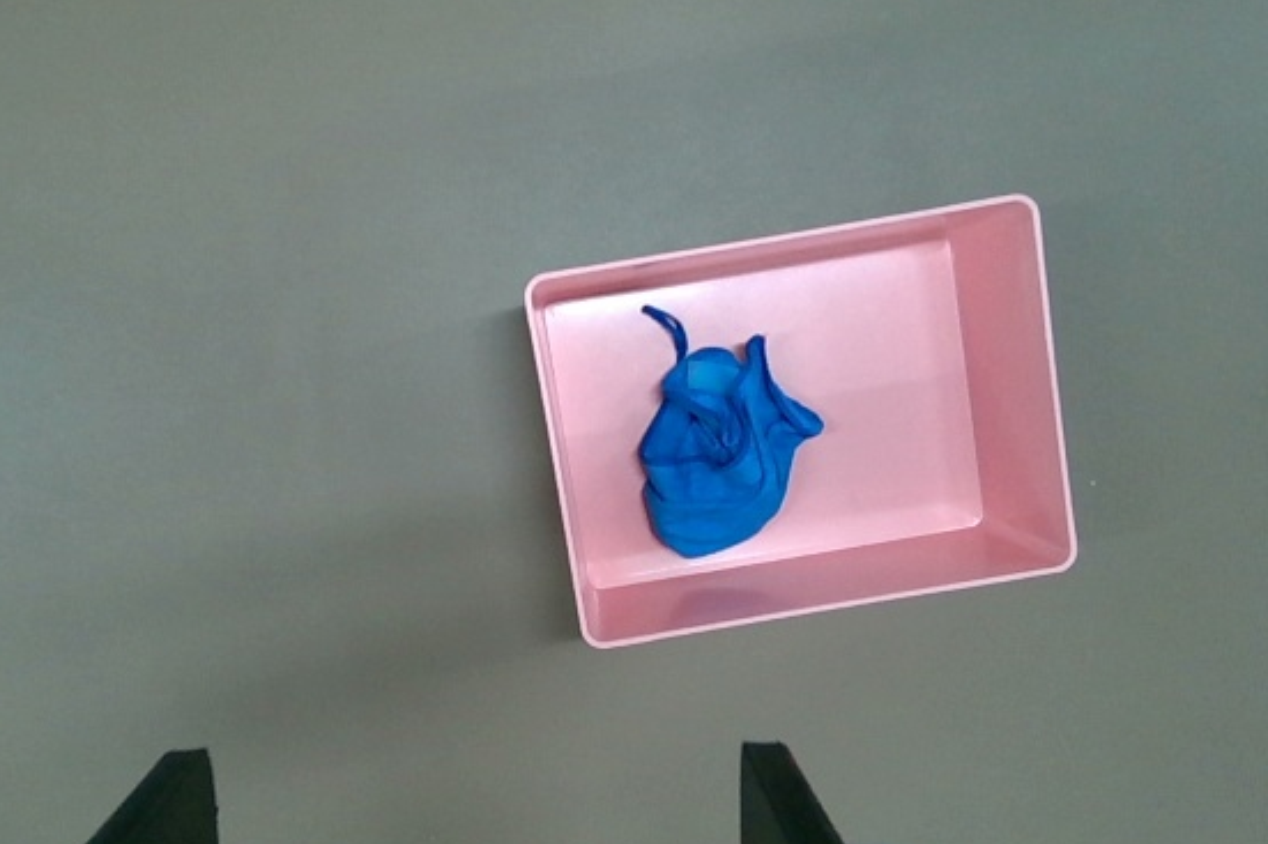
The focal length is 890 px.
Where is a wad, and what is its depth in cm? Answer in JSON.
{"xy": [716, 456], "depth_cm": 62.8}
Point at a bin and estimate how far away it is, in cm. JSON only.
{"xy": [1016, 387], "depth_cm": 58.8}
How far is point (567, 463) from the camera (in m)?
0.656
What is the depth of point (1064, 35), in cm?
61.9
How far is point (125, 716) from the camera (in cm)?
67.9
